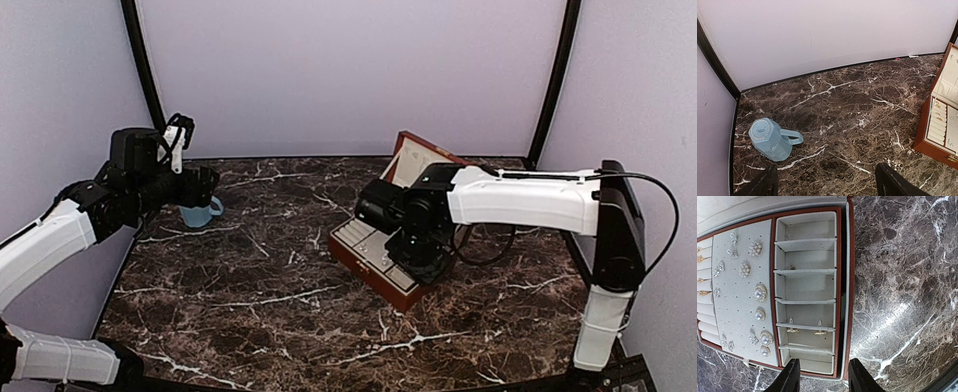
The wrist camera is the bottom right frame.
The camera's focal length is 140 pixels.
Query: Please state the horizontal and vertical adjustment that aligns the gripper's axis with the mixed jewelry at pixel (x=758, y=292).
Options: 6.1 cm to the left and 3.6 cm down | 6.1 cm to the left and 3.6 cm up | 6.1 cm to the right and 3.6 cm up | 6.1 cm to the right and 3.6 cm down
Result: 6.1 cm to the left and 3.6 cm up
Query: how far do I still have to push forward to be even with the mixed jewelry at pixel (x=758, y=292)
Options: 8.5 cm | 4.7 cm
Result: 4.7 cm
